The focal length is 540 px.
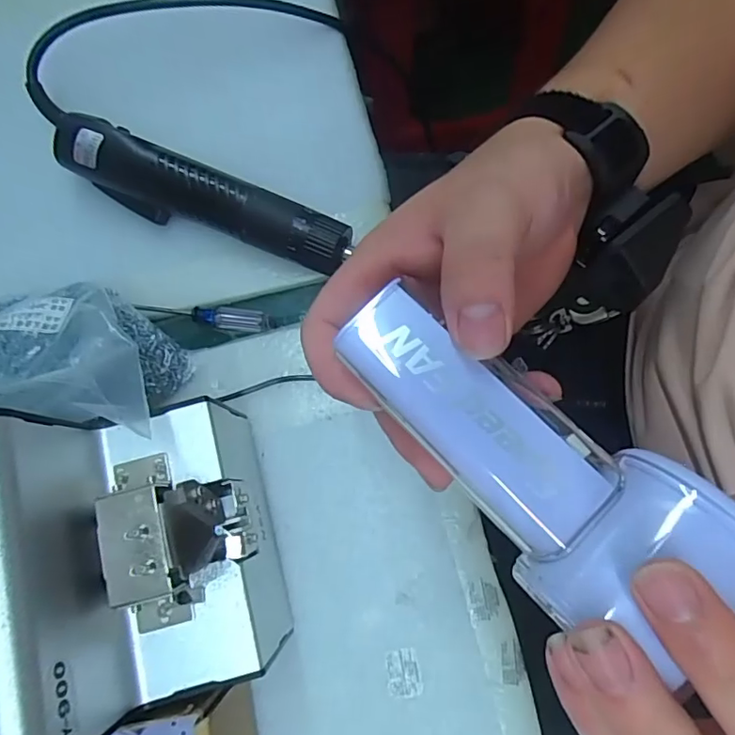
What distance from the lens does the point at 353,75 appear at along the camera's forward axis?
1.270 feet

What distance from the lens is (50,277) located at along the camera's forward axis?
0.35 metres

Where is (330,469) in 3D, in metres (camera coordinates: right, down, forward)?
(-0.022, 0.061, 0.322)

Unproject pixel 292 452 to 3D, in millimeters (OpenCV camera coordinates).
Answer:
(-45, 51, 324)

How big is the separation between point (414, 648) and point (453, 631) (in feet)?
0.08

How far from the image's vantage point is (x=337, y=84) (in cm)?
37.7

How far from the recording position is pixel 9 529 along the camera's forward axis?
185 mm

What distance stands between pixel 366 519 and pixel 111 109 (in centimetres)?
34.4

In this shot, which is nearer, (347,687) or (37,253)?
(347,687)

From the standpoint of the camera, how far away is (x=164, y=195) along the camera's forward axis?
33.7 cm

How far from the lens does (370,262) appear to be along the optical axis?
21.3 cm

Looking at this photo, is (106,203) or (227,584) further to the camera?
(106,203)

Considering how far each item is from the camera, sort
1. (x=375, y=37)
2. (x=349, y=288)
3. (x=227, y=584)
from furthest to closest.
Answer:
(x=375, y=37) → (x=227, y=584) → (x=349, y=288)

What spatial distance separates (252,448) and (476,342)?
19.3cm

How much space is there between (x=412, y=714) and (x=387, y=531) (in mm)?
94

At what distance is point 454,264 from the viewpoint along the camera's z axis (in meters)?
0.17

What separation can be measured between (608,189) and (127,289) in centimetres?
29.5

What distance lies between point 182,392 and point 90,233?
5.01 inches

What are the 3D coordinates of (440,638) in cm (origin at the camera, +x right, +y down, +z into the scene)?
(4.0, 14.8, 29.4)

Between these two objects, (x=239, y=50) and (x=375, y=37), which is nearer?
(x=239, y=50)

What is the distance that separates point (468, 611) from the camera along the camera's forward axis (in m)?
0.30

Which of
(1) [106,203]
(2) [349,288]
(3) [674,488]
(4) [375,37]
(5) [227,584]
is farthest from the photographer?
(4) [375,37]

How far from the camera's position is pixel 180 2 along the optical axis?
369 mm
